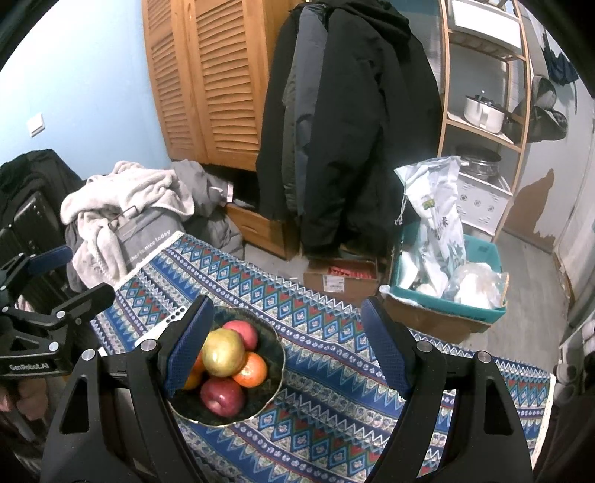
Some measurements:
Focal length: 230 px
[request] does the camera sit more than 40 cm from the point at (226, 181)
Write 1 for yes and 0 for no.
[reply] 1
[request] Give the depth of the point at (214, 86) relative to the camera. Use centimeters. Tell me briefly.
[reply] 66.6 cm or so.
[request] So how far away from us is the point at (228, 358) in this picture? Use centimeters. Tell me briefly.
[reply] 29.1 cm.
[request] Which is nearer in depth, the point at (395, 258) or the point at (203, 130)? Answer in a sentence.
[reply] The closer one is the point at (395, 258).
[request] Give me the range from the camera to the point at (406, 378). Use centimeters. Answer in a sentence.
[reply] It's 6.0 cm away.
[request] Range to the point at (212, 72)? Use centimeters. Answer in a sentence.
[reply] I'd estimate 63.0 cm.
